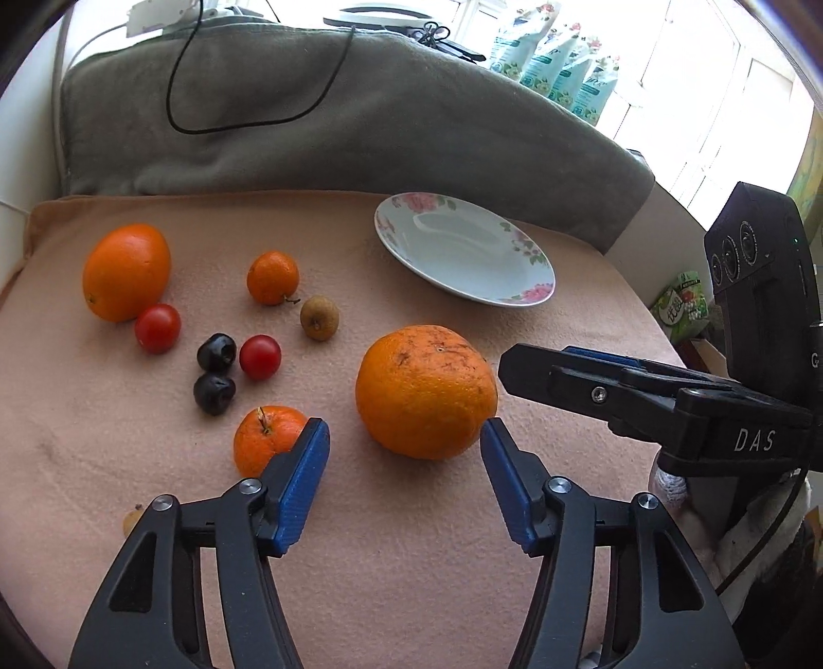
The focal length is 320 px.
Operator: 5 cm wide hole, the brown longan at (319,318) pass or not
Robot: Yes
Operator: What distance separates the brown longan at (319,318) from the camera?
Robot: Depth: 18.7 cm.
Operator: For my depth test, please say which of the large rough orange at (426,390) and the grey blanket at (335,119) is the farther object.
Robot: The grey blanket is the farther one.
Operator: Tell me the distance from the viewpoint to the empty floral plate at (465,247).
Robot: Depth: 31.4 cm.
